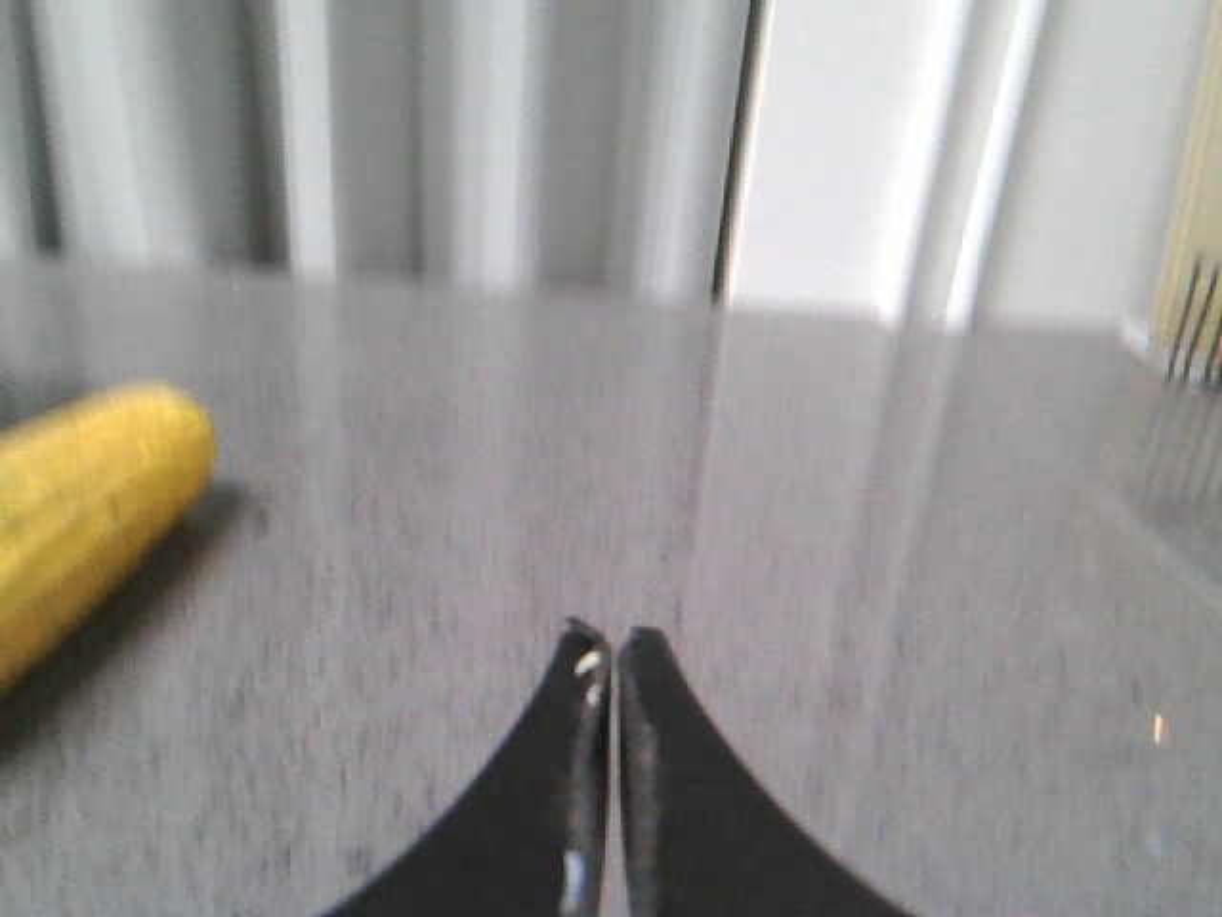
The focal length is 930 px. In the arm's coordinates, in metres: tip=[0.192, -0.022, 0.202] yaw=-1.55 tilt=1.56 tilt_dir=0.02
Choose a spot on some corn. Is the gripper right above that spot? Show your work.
Corn: pixel (104, 472)
Spot straight below the gripper: below the image
Gap right in the image ≈ -0.143 m
Gap up in the image ≈ 0.152 m
Image right, in the arm's axes = (cos(yaw), sin(yaw)) = (cos(-1.55), sin(-1.55)) = (0.021, -1.000)
Image up, in the arm's axes = (-sin(yaw), cos(yaw)) = (1.000, 0.021)
Move = gap right · image right + gap up · image up = -0.143 · (0.021, -1.000) + 0.152 · (1.000, 0.021) = (0.149, 0.146) m
New position = tip + move = (0.192, -0.022) + (0.149, 0.146) = (0.341, 0.124) m
Distance to move = √(0.149² + 0.146²) = 0.209 m
Lined up (within 0.02 m)? 0.209 ≥ 0.02, so no
